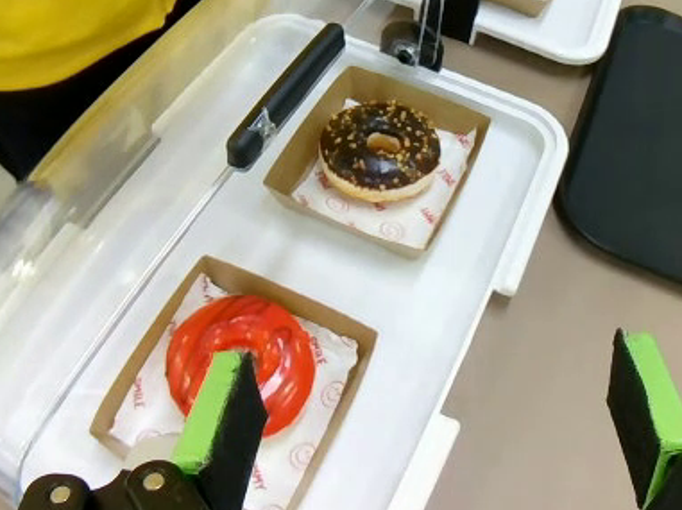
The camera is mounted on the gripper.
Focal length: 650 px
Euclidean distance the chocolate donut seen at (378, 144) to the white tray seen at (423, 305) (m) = 0.129
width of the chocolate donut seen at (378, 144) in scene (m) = 0.090
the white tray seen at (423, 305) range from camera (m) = 0.446
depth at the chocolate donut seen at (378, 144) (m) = 0.498
